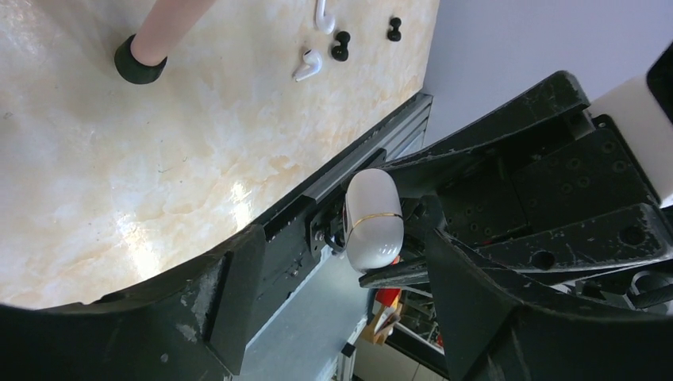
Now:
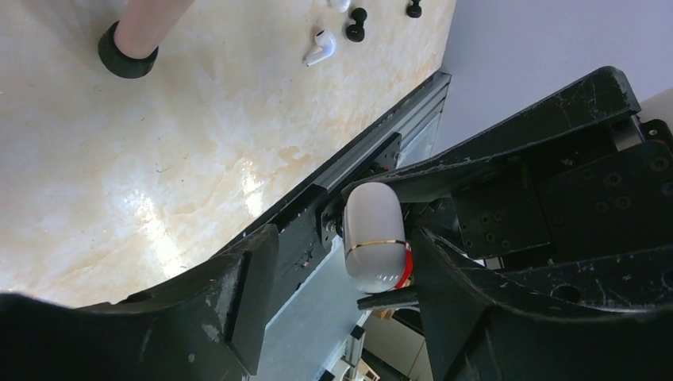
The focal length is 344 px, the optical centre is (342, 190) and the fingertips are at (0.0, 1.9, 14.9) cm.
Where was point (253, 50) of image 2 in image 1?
[247, 65]
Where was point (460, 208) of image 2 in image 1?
[446, 204]
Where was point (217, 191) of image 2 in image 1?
[213, 194]
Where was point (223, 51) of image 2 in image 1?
[221, 65]
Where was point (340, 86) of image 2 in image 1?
[327, 101]
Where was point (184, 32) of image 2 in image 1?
[187, 47]
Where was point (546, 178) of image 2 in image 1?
[519, 169]
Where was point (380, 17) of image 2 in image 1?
[363, 40]
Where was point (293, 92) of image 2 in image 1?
[283, 105]
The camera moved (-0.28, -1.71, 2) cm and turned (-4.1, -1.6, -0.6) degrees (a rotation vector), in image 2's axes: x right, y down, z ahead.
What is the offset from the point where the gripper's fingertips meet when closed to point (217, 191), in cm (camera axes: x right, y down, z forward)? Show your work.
In image 1: (213, 194)
Lens distortion: small
Without the rotation = (213, 194) rotated by (4.1, 1.6, 0.6) degrees = (224, 168)
Parallax in y = 168 - 191 = -23 px
Pixels from centre = 168 - 190 = -22 px
Depth = (focal length * move down - pixels from centre * move ahead) / parallax = (344 * (-1.71) - (-22) * 2) / (-23) = (-588.24 - (-44)) / (-23) = -544.24 / (-23) = 23.7 cm
Right of the camera = (x - centre x) * depth / focal length = (217 - 342) * 23.7 / 344 = -8.6 cm
Down from the camera = (y - centre y) * depth / focal length = (191 - 190) * 23.7 / 344 = 0.1 cm
Offset = (right, down, depth) - fingertips = (-8.6, 0.1, 23.7) - (0.0, 1.9, 14.9) = (-8.6, -1.8, 8.8) cm
Would closing now pinch that exact spot? no
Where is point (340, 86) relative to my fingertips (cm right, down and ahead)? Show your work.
In image 1: (327, 101)
Lens distortion: small, but the point shifts too little to triangulate reliably
Depth by eye: about 32.5 cm
Right of the camera = (x - centre x) * depth / focal length = (340 - 342) * 32.5 / 344 = -0.2 cm
Down from the camera = (y - centre y) * depth / focal length = (86 - 190) * 32.5 / 344 = -9.8 cm
Offset = (right, down, depth) - fingertips = (-0.2, -9.8, 32.5) - (0.0, 1.9, 14.9) = (-0.2, -11.7, 17.6) cm
Would closing now pinch that exact spot? no
